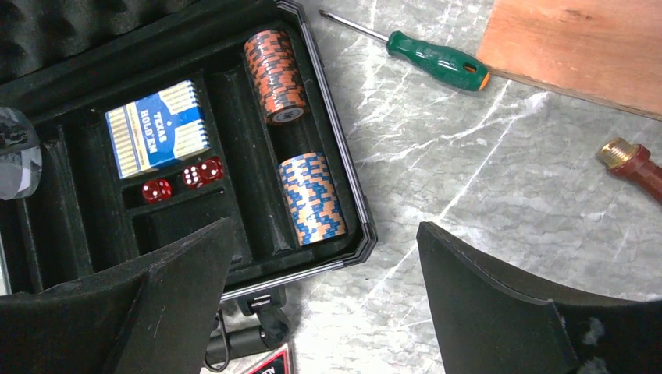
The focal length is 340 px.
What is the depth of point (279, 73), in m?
0.268
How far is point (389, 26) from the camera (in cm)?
30.3
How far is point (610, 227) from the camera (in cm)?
26.7
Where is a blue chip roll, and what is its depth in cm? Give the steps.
Location: (307, 179)
Endpoints: (299, 155), (324, 239)
Apparent size = √((324 - 299)² + (239 - 155)²) = 88 px
Actual size ≈ 6.7 cm
Distance from the camera = focal length × actual size / apparent size = 340 × 6.7 / 88 = 25.9 cm
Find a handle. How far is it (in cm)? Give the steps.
Location: (456, 68)
Endpoints: (388, 41), (487, 81)
Apparent size = √((487 - 388)² + (81 - 41)²) = 107 px
Actual size ≈ 8.7 cm
Distance from the camera = focal length × actual size / apparent size = 340 × 8.7 / 107 = 27.6 cm
